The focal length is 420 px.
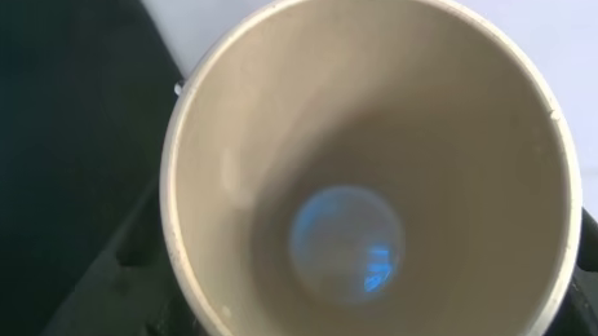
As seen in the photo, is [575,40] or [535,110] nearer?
[535,110]

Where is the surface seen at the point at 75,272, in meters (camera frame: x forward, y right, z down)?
(0.250, -0.129, 0.060)

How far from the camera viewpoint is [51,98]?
0.24m

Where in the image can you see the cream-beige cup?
(370, 178)

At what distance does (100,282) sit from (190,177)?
0.080 ft

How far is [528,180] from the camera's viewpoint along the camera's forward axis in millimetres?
82

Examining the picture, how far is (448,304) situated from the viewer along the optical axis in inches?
3.93

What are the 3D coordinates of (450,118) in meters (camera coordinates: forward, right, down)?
(0.101, 0.037, -0.012)

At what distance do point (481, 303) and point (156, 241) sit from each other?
6.9 centimetres

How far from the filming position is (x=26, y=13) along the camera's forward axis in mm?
226

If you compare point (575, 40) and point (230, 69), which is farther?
point (575, 40)

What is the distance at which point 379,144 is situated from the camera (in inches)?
4.97

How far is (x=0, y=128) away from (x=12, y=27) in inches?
2.08

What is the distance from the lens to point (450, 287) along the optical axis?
0.10 meters

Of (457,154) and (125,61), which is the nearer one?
(457,154)

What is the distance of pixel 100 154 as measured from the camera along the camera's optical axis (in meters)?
0.27

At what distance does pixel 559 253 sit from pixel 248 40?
0.07m

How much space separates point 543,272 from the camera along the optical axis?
0.07 metres
